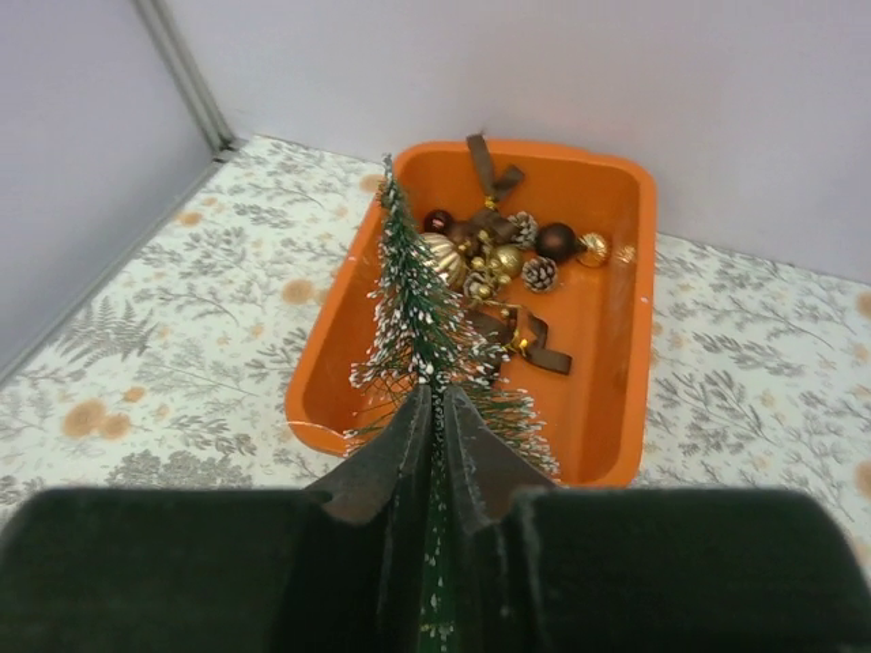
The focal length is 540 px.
Starting from the middle of the photo, should the arm slide right or left to touch the orange tray at x=596, y=312?
right
Facing the same way as the lens, would the orange tray at x=596, y=312 be off to your left or right?
right
